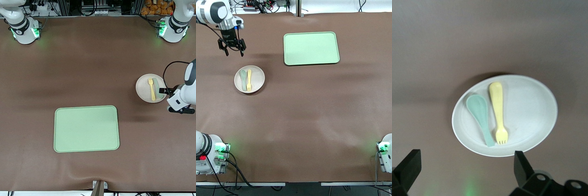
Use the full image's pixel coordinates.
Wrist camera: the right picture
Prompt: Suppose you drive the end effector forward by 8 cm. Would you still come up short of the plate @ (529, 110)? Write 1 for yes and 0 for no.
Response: 1

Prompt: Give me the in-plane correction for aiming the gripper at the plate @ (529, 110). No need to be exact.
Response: 11 cm to the right and 3 cm up

